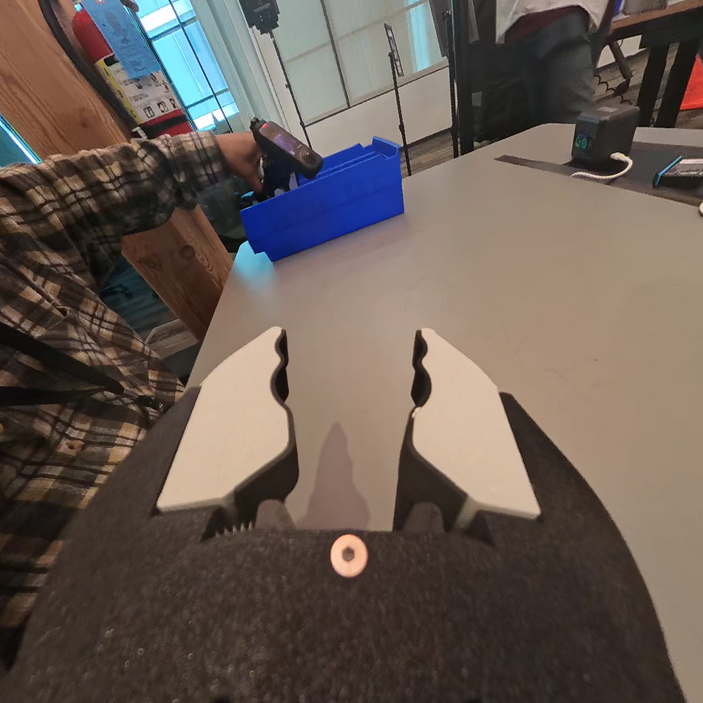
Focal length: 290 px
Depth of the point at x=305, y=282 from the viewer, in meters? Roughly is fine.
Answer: Around 0.46 m.
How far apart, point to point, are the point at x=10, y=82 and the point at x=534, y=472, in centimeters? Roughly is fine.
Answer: Around 94 cm.
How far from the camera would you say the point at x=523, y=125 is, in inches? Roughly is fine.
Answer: Around 79 in.
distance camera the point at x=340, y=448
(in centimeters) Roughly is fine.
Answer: Around 22 cm.
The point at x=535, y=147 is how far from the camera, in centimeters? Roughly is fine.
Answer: Around 57 cm.
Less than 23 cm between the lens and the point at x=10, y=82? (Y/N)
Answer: N.
